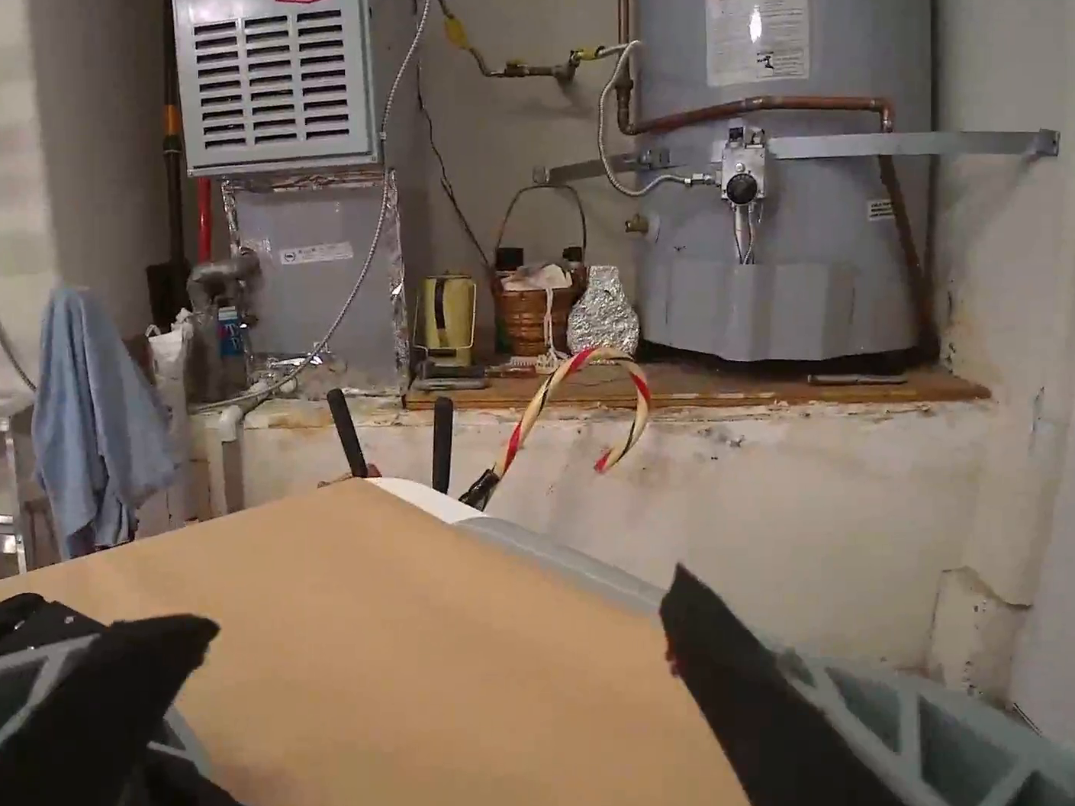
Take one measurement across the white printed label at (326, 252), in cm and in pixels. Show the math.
Real span ≈ 15.6 cm
Edges: (278, 256), (353, 250)
Span in pixels = √((353 − 278)² + (256 − 250)²) = 75 px
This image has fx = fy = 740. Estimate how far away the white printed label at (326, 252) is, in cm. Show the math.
Distance from the camera = focal length × real span / span in pixels = 740 × 15.6 / 75 = 153.9 cm
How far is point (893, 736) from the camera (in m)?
0.071
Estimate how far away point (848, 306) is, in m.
1.366
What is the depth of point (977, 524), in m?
1.349
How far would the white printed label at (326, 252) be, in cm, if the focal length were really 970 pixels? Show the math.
Distance from the camera = focal length × real span / span in pixels = 970 × 15.6 / 75 = 201.8 cm
